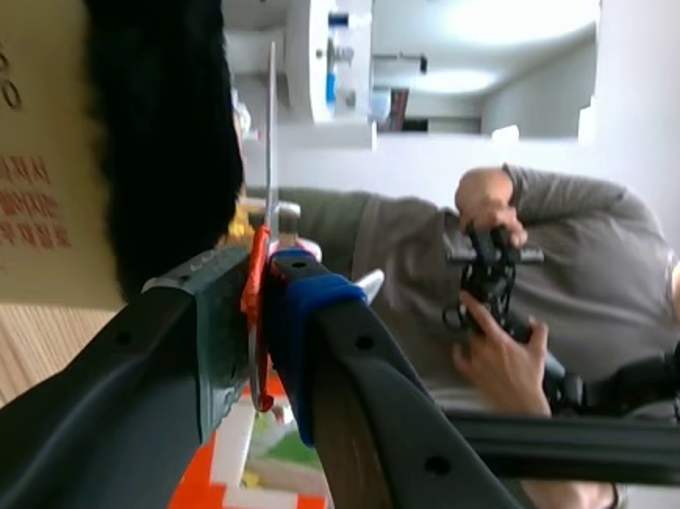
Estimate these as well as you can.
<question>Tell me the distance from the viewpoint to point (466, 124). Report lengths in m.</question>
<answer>2.581</answer>
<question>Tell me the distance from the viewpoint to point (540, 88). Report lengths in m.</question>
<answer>2.527</answer>
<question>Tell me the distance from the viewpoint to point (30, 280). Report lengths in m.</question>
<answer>0.151</answer>
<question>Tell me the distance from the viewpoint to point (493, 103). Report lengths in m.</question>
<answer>2.568</answer>
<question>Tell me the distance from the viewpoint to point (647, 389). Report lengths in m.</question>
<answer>0.850</answer>
